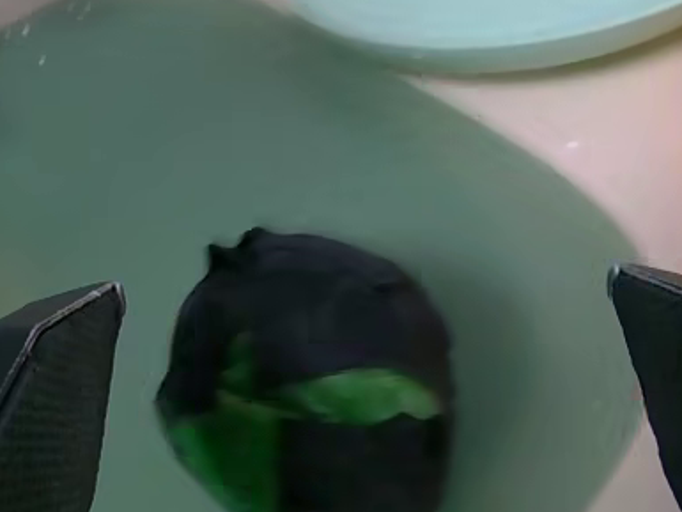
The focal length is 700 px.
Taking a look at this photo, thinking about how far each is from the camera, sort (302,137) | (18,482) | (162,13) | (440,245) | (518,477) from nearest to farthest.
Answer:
(18,482)
(518,477)
(440,245)
(302,137)
(162,13)

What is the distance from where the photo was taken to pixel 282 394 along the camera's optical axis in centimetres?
11.8

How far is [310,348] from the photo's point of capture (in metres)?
0.120

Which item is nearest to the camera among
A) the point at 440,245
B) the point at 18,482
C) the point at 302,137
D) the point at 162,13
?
the point at 18,482

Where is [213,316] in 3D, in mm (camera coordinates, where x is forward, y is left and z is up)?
(124, 23, -11)

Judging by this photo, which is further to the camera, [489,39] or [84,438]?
[489,39]

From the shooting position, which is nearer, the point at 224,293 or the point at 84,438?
the point at 84,438

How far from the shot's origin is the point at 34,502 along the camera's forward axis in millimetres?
66

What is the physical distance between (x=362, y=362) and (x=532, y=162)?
0.108 metres

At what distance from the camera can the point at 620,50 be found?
22.3 cm

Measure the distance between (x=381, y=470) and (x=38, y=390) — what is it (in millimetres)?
68

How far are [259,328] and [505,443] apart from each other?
66mm

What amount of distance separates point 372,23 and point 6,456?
0.227 meters

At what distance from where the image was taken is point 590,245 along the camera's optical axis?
7.23 inches

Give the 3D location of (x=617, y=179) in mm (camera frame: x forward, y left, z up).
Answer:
(196, -75, 21)

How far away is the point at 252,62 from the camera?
0.265 metres

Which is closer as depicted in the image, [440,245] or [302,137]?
[440,245]

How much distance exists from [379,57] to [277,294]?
142 millimetres

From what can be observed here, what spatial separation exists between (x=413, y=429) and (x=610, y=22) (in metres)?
0.145

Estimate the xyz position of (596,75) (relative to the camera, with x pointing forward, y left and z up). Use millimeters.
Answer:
(220, -79, 56)

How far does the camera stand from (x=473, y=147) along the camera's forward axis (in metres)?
0.214

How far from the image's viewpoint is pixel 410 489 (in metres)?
0.127

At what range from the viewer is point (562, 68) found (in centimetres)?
22.6
